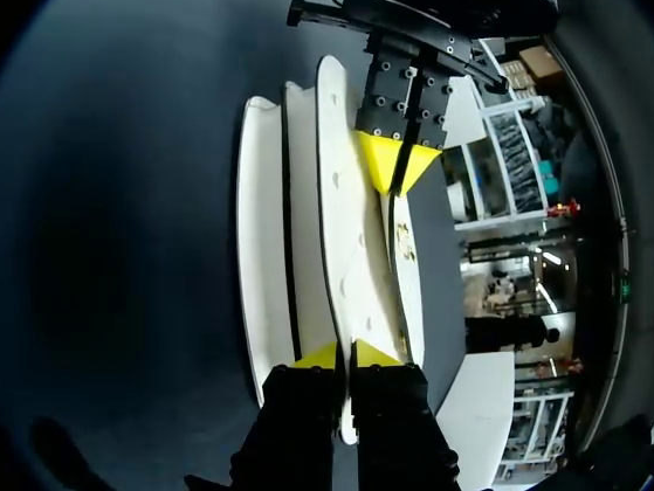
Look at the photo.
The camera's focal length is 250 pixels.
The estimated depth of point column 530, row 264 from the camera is 2.77 meters.
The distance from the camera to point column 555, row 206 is 1.52 meters.
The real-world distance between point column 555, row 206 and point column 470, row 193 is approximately 0.93 meters.
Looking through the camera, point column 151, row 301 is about 0.09 meters away.
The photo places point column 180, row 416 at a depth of 0.08 meters.
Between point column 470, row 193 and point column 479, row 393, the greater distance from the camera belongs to point column 470, row 193.
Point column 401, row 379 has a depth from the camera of 0.07 meters.
